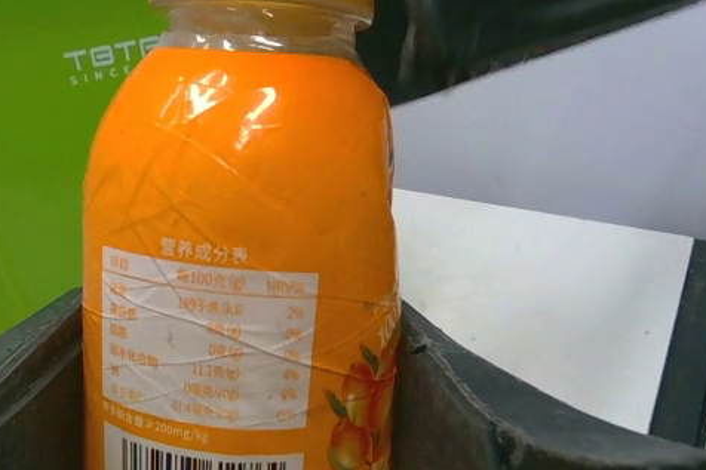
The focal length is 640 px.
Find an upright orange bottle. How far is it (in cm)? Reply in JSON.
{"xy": [239, 254], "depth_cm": 9.5}
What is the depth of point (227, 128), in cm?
9.6
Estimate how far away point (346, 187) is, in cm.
10.0
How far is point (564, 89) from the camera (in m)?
0.76
